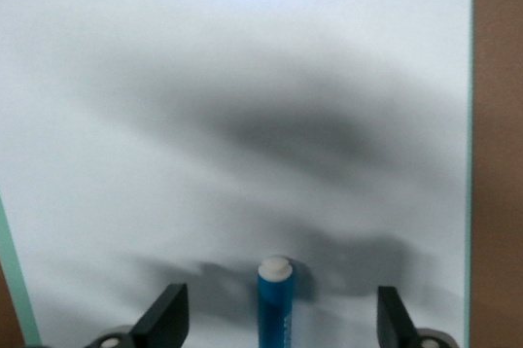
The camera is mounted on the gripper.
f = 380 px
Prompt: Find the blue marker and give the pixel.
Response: [276, 327]

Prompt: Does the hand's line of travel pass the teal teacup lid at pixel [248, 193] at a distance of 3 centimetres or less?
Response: teal teacup lid not visible

